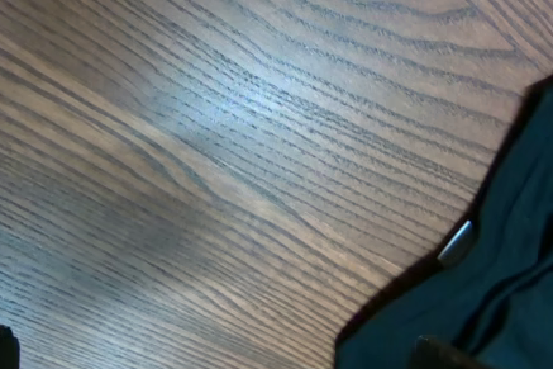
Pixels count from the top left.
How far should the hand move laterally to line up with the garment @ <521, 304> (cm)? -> Right: 18.1 centimetres.
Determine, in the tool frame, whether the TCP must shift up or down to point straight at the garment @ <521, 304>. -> Down.
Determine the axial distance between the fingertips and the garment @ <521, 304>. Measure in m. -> 0.119 metres.
